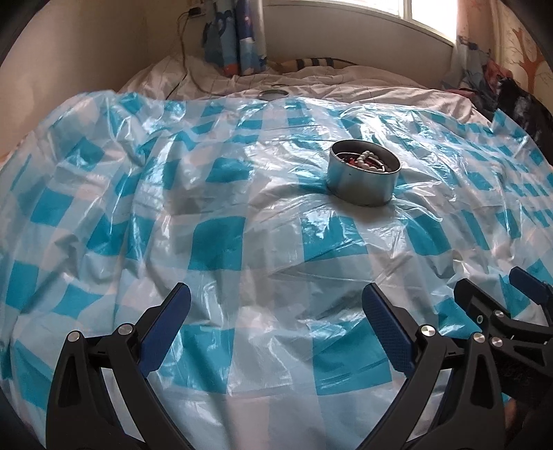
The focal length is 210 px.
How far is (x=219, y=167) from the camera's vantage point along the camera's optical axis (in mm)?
266

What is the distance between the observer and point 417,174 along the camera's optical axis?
0.262 meters

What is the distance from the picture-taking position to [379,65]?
2.559 feet

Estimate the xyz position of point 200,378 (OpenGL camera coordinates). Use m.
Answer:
(-0.049, -0.101, -0.108)

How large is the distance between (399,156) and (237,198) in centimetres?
27.8

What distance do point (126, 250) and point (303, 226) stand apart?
0.203 m

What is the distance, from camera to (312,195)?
0.247 metres

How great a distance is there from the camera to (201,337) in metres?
0.132

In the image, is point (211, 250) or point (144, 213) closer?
point (211, 250)

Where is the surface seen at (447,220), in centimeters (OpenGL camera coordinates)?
(21.1, 0.6, -19.7)

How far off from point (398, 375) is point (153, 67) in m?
0.955

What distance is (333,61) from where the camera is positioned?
790mm

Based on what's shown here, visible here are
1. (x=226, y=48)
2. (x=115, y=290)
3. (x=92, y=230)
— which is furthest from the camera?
(x=226, y=48)

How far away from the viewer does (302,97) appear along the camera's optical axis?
0.546 m

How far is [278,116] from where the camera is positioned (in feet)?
1.481

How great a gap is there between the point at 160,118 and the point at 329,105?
458mm

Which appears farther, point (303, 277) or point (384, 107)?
point (384, 107)
